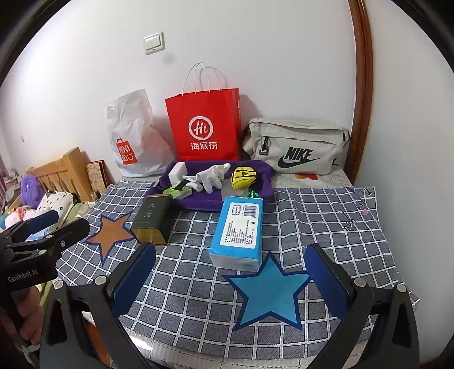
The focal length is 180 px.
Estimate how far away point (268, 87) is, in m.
0.543
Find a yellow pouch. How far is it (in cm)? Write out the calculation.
Pixel: (243, 177)
Edges: (230, 177), (256, 177)
Span in pixels = 256 - 230 = 26 px
Real span ≈ 7.6 cm
Distance from the camera = focal length × real span / span in pixels = 180 × 7.6 / 26 = 52.6 cm
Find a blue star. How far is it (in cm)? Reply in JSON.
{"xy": [269, 292], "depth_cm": 27.4}
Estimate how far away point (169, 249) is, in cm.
36.5
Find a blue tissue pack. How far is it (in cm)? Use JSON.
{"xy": [238, 231], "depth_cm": 32.7}
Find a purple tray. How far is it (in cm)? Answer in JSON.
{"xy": [199, 204], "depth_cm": 44.0}
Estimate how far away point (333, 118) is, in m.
0.571
